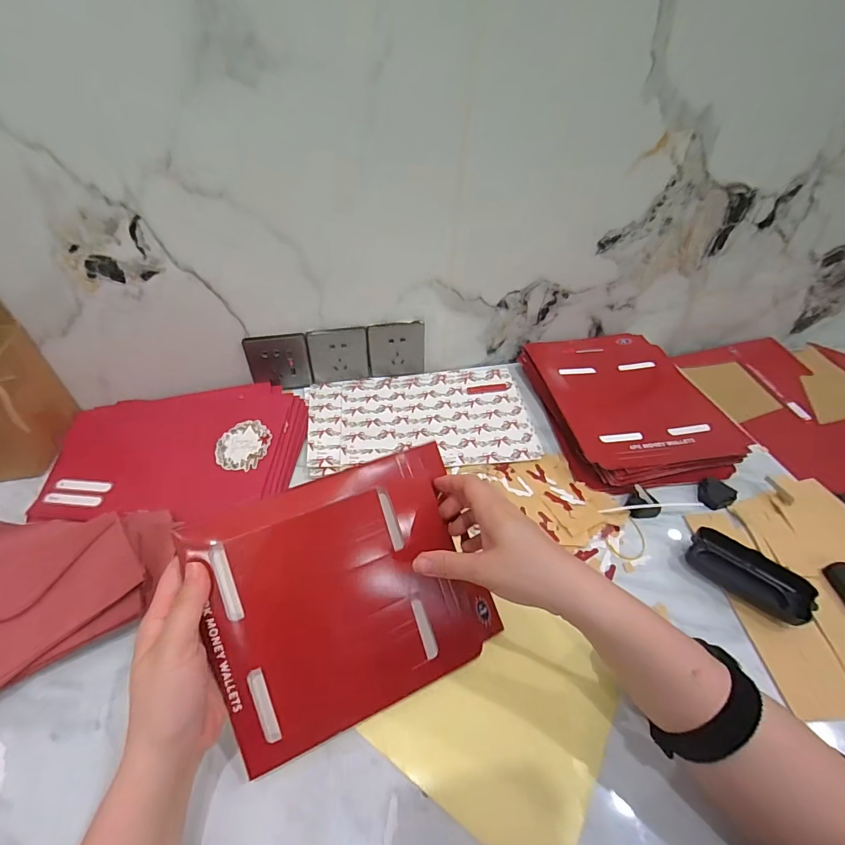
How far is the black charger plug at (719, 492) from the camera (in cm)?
53.0
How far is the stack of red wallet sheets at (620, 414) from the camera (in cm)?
61.6
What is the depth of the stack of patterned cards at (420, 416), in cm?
61.0
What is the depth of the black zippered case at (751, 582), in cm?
45.0
